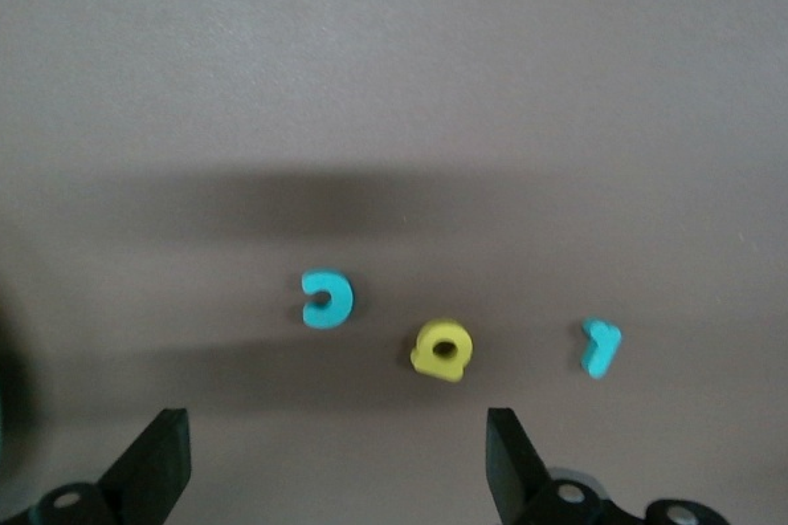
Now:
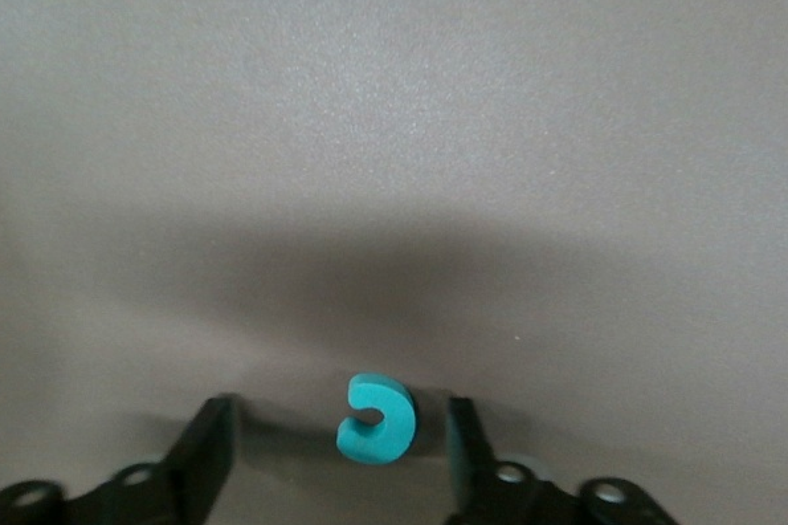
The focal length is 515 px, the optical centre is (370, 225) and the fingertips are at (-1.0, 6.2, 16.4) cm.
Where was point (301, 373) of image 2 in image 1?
[267, 275]
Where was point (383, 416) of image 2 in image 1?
[330, 295]
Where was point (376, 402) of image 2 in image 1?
[323, 287]
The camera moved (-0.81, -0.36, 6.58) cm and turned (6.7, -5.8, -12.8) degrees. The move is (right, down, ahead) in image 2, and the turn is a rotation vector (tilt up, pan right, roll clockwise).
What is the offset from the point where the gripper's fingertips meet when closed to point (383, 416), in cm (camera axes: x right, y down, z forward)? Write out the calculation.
Match in image 1: (330, 295)
Lens distortion: small
Without the rotation = (330, 295) rotated by (-6.7, 5.8, 12.8) degrees = (360, 352)
Parallax in y = 352 - 416 = -64 px
Pixels from centre = 352 - 225 = 127 px
Depth = (focal length · move down - pixels from centre · move ahead) / parallax = (515 · (-0.36) - 127 · 6.58) / (-64) = (-185.4 - 835.66) / (-64) = -1021.06 / (-64) = 16.0 cm
Right of the camera = (x - centre x) · depth / focal length = (383 - 370) · 16.0 / 515 = 0.4 cm
Down from the camera = (y - centre y) · depth / focal length = (416 - 225) · 16.0 / 515 = 5.9 cm
Offset = (right, down, depth) - fingertips = (0.4, 5.9, 16.0) - (-1.0, 6.2, 16.4) = (1.4, -0.3, -0.4) cm
Between the fingers? yes
